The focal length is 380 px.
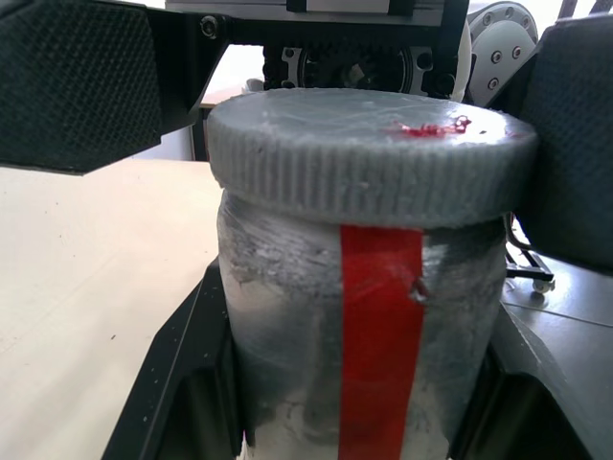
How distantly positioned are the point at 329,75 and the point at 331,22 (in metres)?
0.015

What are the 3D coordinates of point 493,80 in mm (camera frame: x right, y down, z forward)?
(92, -75, 184)

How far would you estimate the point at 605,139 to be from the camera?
0.051 meters

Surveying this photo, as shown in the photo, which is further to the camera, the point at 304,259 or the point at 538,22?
the point at 538,22

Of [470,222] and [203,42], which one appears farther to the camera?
[203,42]

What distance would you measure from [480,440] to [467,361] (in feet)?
0.055

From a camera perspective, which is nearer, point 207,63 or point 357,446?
point 357,446

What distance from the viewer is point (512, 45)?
177mm

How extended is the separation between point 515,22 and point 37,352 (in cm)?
39.7

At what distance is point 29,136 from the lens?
0.065m

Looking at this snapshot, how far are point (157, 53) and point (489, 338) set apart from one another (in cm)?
8.5

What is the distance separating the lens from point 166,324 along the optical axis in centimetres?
6.6

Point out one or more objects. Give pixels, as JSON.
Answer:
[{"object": "jar", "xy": [316, 326]}]

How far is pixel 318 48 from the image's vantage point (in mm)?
100

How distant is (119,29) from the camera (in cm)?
6.4

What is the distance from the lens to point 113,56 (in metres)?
0.064

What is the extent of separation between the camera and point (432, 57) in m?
0.103

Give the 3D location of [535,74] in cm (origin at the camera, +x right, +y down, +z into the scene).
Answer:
(3.7, -2.6, 6.0)
